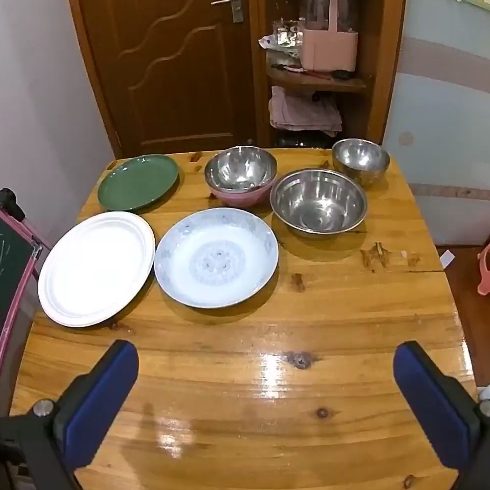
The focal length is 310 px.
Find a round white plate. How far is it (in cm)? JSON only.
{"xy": [219, 255], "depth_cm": 45.1}
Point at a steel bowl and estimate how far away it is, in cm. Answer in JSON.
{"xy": [315, 202], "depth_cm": 50.5}
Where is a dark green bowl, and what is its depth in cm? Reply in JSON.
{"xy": [139, 181], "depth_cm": 57.8}
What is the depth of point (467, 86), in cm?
68.4
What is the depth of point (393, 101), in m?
0.77
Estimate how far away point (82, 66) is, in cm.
111.4
